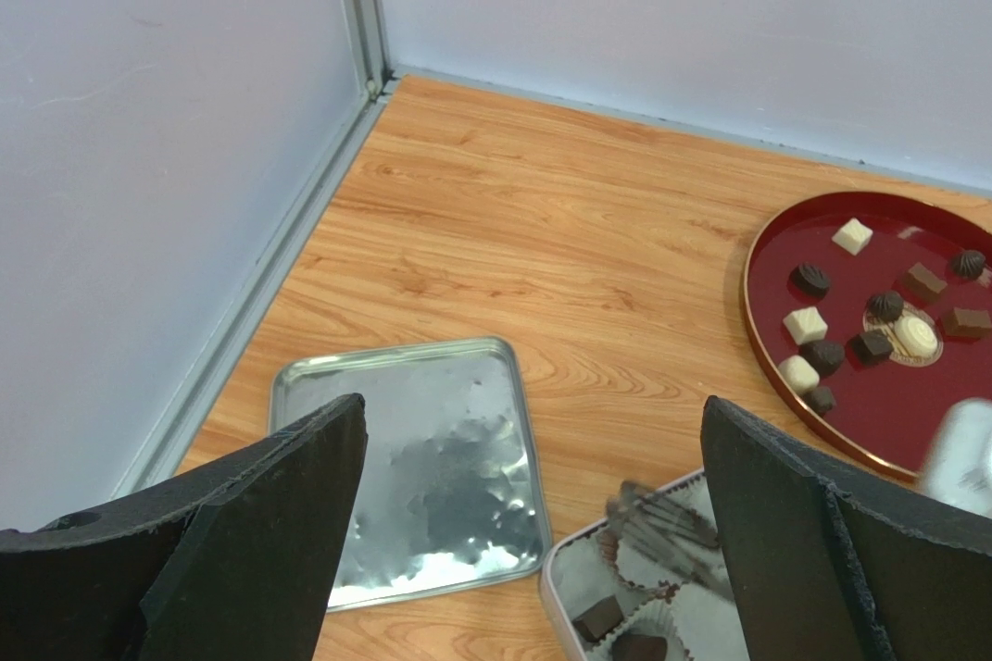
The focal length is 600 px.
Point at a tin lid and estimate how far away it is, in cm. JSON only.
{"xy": [408, 473], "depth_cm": 43.1}
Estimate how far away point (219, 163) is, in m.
0.489
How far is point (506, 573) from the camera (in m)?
0.399
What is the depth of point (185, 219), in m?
0.464
